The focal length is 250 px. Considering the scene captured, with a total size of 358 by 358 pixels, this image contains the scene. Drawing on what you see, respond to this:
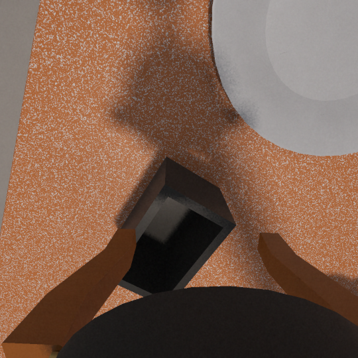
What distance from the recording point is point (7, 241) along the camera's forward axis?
283 millimetres

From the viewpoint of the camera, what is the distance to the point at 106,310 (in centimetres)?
32.6

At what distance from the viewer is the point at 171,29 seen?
212mm

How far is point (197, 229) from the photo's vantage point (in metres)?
0.24

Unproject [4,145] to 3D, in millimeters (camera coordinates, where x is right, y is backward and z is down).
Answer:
(-805, -1131, -154)

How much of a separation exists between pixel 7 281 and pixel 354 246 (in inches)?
16.50

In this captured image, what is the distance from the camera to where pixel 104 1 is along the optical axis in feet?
0.67

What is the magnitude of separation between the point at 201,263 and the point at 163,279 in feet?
0.18

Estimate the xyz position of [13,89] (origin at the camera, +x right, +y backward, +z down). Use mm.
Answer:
(-706, -1045, -382)

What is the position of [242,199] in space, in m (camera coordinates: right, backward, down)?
(0.068, -0.273, 0.022)

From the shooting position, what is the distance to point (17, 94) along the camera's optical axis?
105.3 centimetres

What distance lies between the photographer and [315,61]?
22.2cm

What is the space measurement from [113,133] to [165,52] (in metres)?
0.09

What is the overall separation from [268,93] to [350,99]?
77mm

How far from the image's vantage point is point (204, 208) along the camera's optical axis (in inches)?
7.61

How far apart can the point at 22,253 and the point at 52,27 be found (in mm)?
244

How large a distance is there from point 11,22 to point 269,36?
1.15 m

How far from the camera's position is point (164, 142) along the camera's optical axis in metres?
0.25
